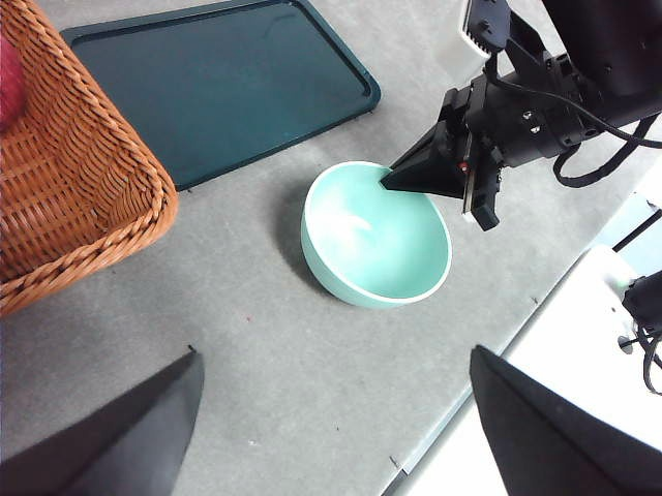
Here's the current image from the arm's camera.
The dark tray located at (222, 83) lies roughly 357mm from the fingertips.
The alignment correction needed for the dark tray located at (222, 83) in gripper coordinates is 104mm left and 62mm up.
